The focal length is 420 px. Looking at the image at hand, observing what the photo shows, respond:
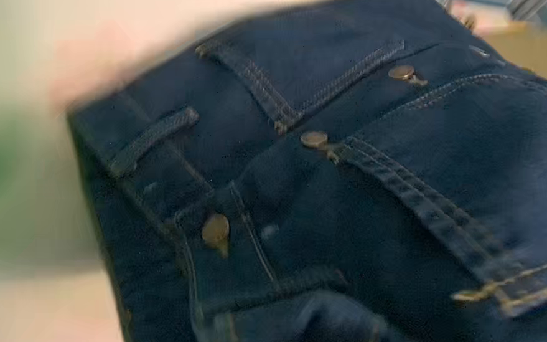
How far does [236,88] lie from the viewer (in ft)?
1.031

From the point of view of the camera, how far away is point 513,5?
767 millimetres

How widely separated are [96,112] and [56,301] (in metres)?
0.126

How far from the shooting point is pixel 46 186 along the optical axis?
0.996 ft

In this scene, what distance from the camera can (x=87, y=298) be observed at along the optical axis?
286 millimetres

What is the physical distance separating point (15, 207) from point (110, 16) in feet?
0.586

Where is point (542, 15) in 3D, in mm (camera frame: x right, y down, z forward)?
(493, -263, 708)

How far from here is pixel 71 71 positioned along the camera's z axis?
346 mm

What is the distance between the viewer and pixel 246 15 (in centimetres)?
45.2

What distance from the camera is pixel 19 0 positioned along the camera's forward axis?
0.353 metres

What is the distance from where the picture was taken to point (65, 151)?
318 mm

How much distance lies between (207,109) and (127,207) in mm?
82

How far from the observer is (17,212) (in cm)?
28.9

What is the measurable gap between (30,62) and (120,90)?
0.226 ft

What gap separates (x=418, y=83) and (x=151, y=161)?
0.593 feet

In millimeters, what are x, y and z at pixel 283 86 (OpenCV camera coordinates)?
(8, -59, 304)

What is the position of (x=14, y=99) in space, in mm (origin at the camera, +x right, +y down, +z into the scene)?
(-189, -51, 318)

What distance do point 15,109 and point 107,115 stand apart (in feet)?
0.207
